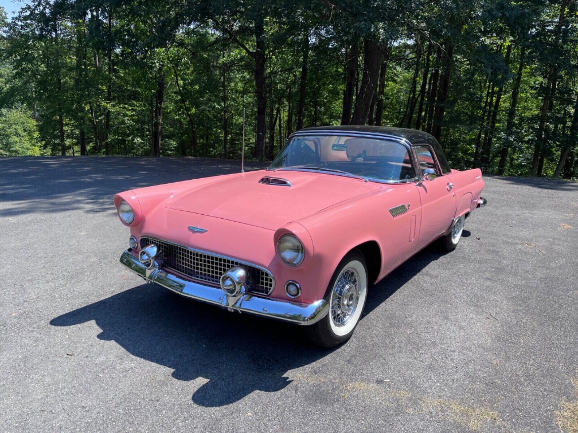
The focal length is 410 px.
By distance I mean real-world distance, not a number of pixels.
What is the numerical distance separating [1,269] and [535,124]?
2060 centimetres

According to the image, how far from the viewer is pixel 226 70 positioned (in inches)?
781

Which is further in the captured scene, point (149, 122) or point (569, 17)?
point (149, 122)

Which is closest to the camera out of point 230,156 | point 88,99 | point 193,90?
point 88,99

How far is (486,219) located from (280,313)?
5.80m

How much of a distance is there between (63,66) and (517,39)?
872 inches

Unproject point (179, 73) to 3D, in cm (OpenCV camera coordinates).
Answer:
(-638, -834, 2381)

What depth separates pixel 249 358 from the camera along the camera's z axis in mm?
2869

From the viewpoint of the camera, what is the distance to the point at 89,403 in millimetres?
2332

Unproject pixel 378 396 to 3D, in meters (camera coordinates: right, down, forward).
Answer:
(0.54, 1.10, 2.49)

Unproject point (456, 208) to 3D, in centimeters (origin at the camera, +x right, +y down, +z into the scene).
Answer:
(202, -10, 494)

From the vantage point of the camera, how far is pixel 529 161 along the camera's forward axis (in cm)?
2473

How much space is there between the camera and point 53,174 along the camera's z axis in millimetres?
10914

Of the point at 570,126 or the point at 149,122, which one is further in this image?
the point at 149,122

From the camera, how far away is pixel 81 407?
2297 mm

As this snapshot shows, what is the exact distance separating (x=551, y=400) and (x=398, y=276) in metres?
2.09

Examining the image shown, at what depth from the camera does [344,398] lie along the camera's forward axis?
2461 millimetres

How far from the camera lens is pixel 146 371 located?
265 cm

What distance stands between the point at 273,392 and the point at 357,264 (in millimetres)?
1113

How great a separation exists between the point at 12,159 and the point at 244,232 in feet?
50.9

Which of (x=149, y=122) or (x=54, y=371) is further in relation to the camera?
(x=149, y=122)

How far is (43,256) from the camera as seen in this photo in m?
4.62

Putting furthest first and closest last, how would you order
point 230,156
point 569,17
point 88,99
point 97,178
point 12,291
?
point 230,156 > point 88,99 > point 569,17 > point 97,178 > point 12,291
